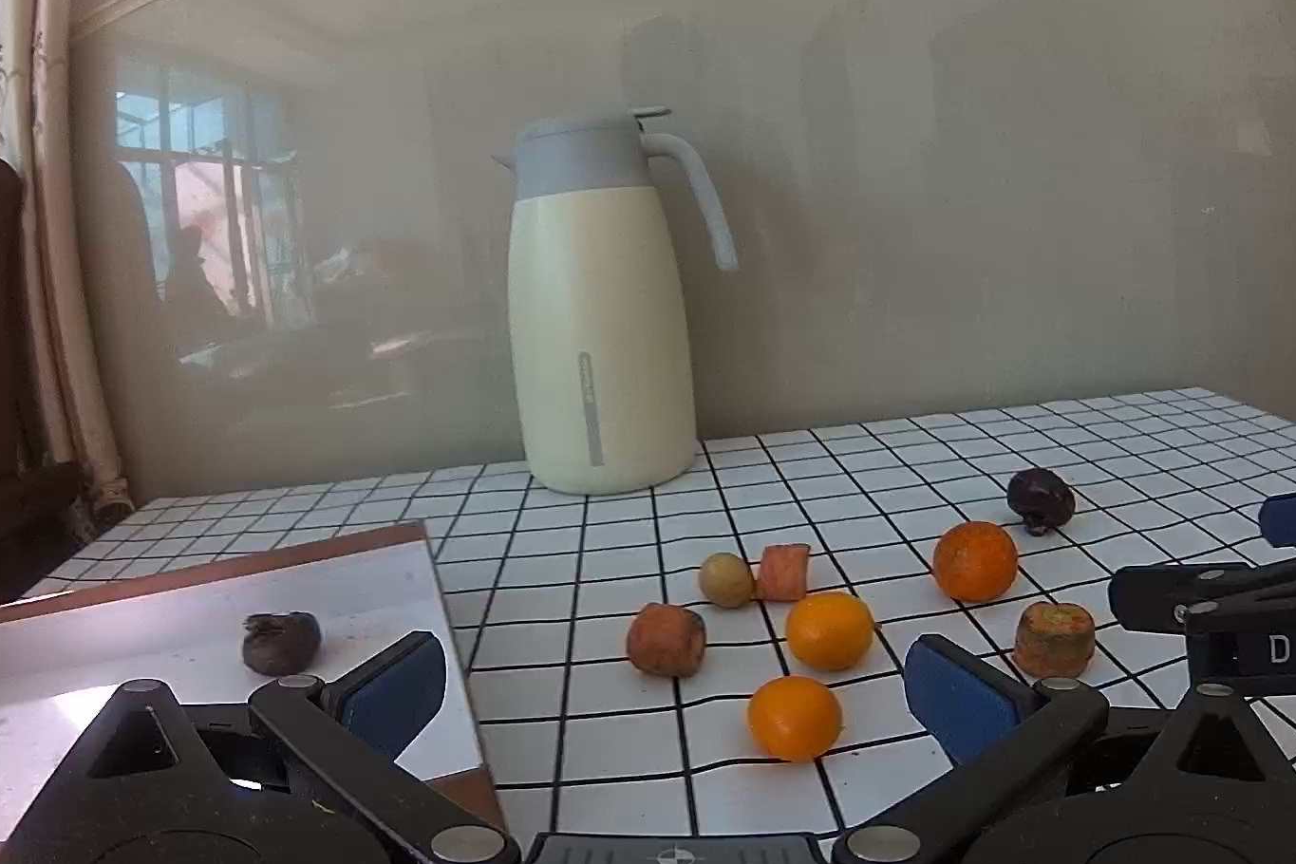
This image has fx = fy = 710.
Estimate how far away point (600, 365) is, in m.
0.475
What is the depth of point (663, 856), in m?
0.060
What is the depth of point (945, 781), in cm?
7.0
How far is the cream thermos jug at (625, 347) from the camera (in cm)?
50.3
